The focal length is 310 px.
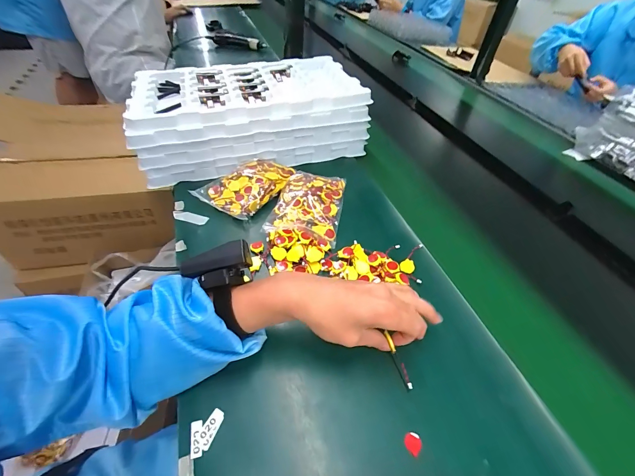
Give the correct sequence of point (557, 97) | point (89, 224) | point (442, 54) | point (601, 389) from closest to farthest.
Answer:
point (601, 389), point (89, 224), point (557, 97), point (442, 54)

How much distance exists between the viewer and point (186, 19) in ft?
5.684

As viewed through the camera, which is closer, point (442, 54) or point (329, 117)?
point (329, 117)

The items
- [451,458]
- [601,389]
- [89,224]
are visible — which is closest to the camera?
[451,458]

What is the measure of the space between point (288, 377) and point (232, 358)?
0.214ft

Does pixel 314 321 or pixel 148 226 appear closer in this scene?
pixel 314 321

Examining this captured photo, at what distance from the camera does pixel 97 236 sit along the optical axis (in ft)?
3.102

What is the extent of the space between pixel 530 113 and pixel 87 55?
6.031 feet

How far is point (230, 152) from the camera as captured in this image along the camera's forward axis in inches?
22.27

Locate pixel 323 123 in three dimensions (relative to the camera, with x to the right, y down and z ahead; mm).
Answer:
(12, -217, 582)

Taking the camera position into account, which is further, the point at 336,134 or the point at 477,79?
the point at 477,79

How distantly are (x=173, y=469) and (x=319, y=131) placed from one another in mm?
583

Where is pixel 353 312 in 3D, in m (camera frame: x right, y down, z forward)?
(0.034, 0.070, 0.287)

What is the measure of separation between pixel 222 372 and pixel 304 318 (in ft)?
0.396

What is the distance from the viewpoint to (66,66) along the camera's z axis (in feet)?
5.310

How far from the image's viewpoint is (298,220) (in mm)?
483

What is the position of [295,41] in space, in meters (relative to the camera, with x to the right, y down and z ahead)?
(-0.060, -0.533, 0.828)

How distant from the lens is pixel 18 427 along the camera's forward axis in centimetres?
24.5

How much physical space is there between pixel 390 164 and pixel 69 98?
2015 millimetres

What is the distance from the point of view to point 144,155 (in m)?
0.525

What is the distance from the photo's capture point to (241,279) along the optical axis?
0.331 metres

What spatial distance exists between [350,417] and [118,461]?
1.148 ft

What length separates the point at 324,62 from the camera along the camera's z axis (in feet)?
2.257
